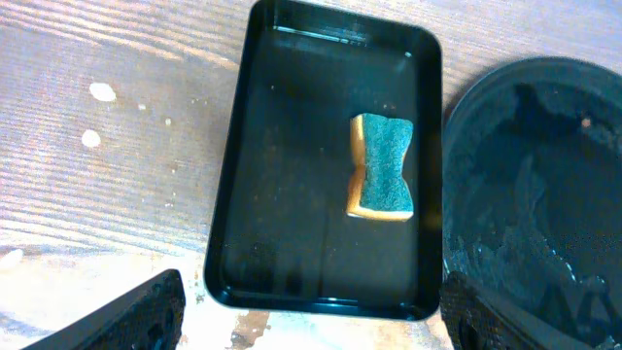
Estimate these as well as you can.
Compared with the fingertips, the green-and-yellow sponge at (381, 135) sits off to the side by 6 cm right.
Along the gripper's pointing direction, the green-and-yellow sponge lies ahead of the fingertips by 20 cm.
